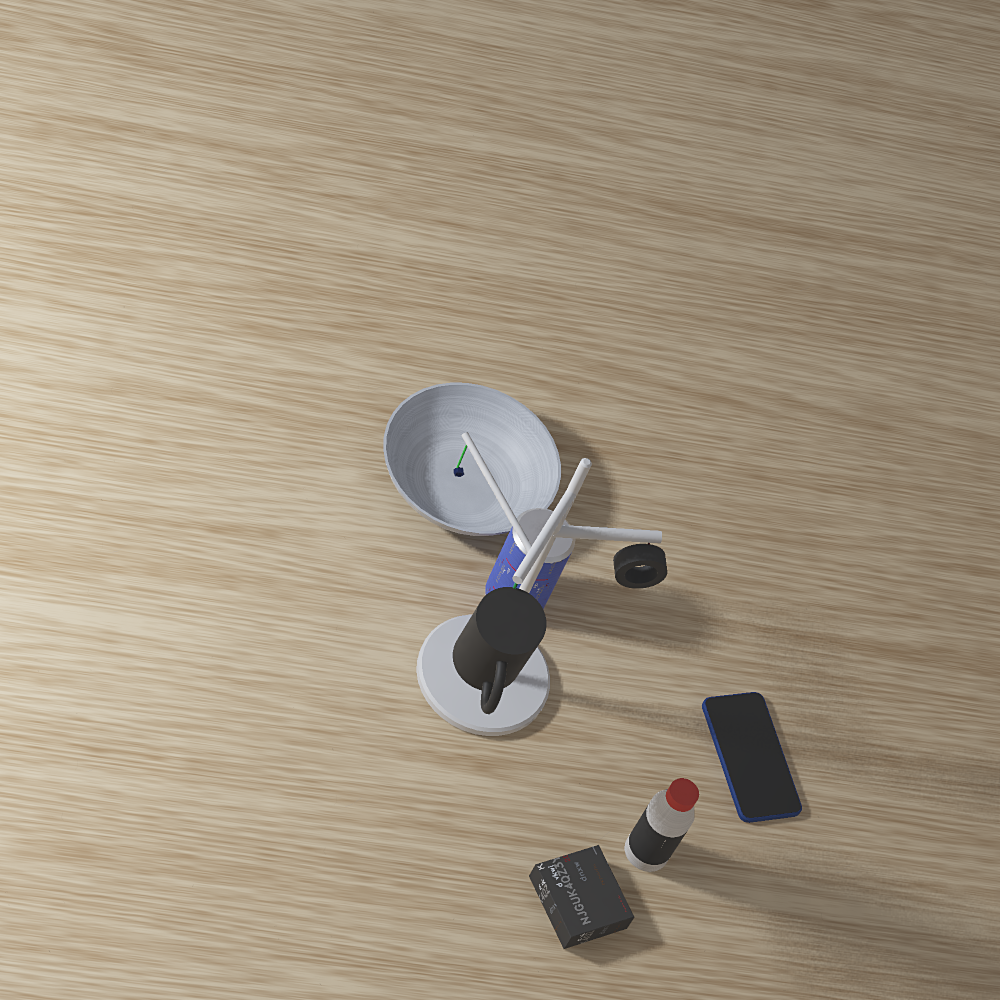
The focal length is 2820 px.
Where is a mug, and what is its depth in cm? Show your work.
Position in the image: (498, 642)
Edge pixels: (466, 626), (524, 665)
Size in the image = √((524 - 466)² + (665 - 626)²) = 70 px
Actual size ≈ 6.3 cm
Distance = focal length × actual size / size in the image = 2820 × 6.3 / 70 = 253.8 cm
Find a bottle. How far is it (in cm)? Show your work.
Position in the image: (662, 826)
Edge pixels: (644, 812), (683, 836)
Size in the image = √((683 - 644)² + (836 - 812)²) = 46 px
Actual size ≈ 4.5 cm
Distance = focal length × actual size / size in the image = 2820 × 4.5 / 46 = 275.9 cm
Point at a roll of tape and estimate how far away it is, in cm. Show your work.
Position in the image: (640, 557)
Edge pixels: (614, 569), (665, 562)
Size in the image = √((665 - 614)² + (569 - 562)²) = 51 px
Actual size ≈ 5.0 cm
Distance = focal length × actual size / size in the image = 2820 × 5.0 / 51 = 276.5 cm
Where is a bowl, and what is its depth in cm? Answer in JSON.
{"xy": [438, 448], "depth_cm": 303.5}
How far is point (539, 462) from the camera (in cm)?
302.7
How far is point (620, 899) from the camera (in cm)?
275.4
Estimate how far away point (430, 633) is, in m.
2.891
